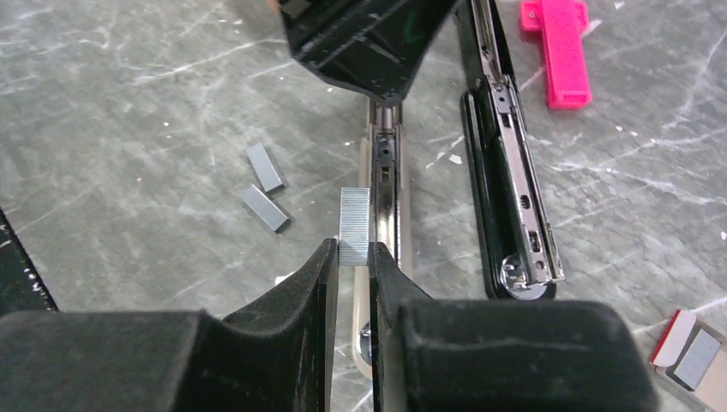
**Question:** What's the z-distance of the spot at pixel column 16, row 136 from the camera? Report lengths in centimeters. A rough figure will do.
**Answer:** Maybe 26 cm.

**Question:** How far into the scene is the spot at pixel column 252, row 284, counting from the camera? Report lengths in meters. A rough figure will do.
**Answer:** 0.23 m or so.

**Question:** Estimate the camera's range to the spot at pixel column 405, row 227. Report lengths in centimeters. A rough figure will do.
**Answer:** 23 cm, roughly.

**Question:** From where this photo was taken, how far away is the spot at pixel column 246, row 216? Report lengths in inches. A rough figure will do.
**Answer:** It's about 10 in away.

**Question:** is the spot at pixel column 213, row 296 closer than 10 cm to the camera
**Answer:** no

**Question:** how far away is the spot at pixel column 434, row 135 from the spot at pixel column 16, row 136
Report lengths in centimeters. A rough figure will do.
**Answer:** About 30 cm apart.

